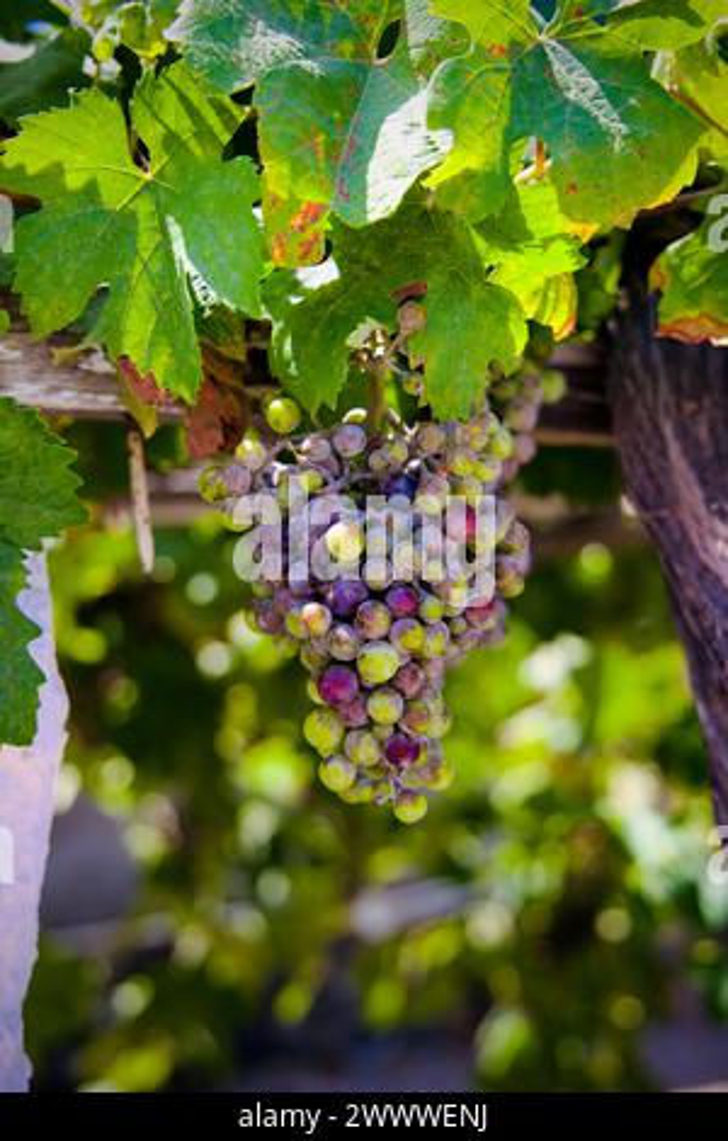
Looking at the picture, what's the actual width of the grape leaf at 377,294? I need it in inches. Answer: About 3.6 in.
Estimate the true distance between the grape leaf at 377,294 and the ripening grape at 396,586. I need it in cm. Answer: It comes to 11.1 cm.
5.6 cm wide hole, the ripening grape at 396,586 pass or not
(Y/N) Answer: N
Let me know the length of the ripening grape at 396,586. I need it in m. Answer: My estimate is 0.162 m.
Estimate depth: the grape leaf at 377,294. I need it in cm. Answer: Somewhere near 94.1 cm.
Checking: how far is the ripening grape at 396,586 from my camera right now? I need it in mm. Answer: I'd estimate 926 mm.
